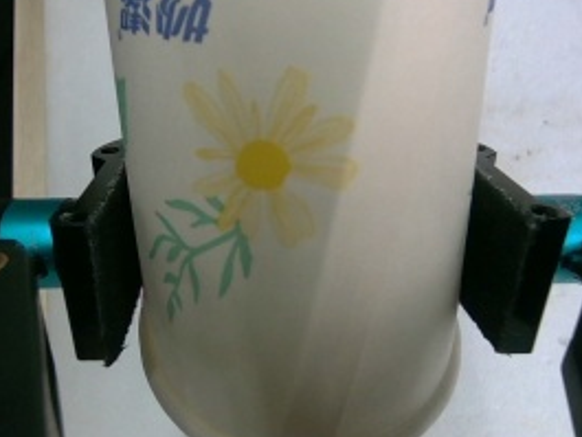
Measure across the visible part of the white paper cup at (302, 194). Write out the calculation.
True size: about 5.6 cm
Edges: (132, 194), (468, 194)
Size in pixels = 468 - 132 = 336 px
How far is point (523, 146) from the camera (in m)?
0.212
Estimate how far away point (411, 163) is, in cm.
6.9
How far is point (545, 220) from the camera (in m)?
0.076
